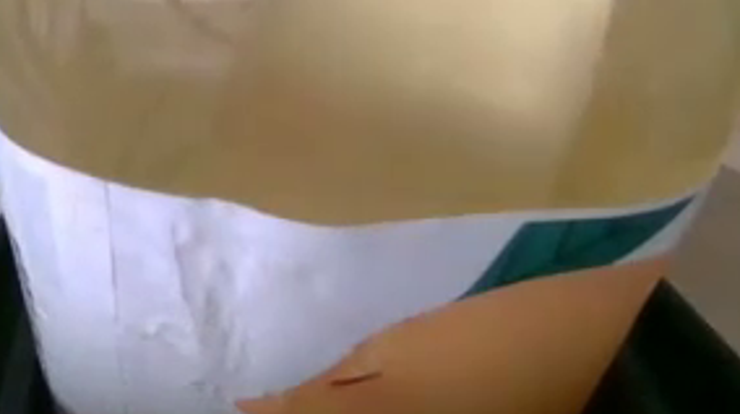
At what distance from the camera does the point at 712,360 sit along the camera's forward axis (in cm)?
9.1

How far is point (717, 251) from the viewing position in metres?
0.463

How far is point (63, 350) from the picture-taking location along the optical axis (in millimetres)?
73

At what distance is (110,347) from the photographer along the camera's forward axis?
6.9 cm

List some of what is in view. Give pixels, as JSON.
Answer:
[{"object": "bottle", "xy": [386, 207]}]

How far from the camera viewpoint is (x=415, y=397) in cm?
7.2

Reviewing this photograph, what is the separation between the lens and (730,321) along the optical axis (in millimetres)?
437

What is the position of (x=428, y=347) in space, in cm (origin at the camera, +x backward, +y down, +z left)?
(-6.9, 1.1, -0.4)

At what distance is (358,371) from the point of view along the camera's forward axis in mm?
70

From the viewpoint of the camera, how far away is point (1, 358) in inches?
3.27

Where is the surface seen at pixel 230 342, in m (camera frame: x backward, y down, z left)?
(-0.067, 0.011, 0.011)
